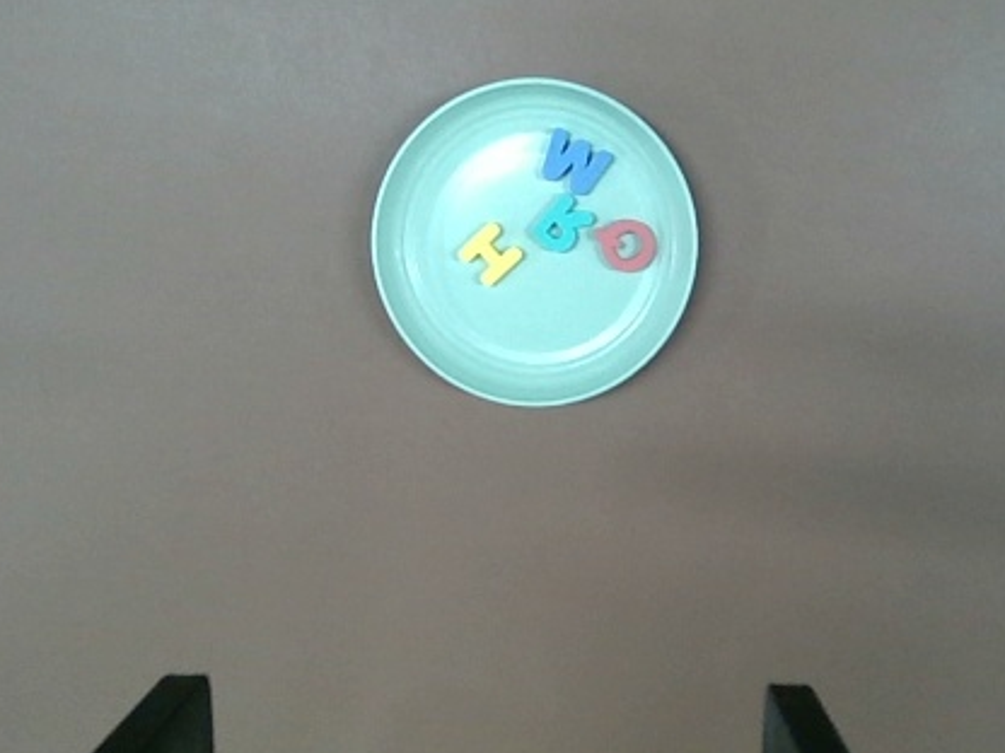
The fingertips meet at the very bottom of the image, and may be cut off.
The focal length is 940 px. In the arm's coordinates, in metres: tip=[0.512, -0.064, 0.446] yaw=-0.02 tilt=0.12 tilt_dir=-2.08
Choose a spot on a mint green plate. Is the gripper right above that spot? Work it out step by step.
Mint green plate: at (571, 312)
Where the gripper would land: (572, 339)
Offset right in the image: about -0.001 m
Offset up in the image: about 0.018 m
Image right, in the arm's axes = (cos(yaw), sin(yaw)) = (cos(-0.02), sin(-0.02)) = (1.000, -0.020)
Image up, in the arm's axes = (-sin(yaw), cos(yaw)) = (0.020, 1.000)
Move = offset right * image right + offset up * image up = -0.001 * (1.000, -0.020) + 0.018 * (0.020, 1.000) = (-0.001, 0.018) m
Target = tip + move = (0.512, -0.064) + (-0.001, 0.018) = (0.511, -0.046) m
Length of the move = sqrt((-0.001)^2 + 0.018^2) = 0.018 m
Lined up (within 0.02 m)? 0.018 < 0.02, so yes
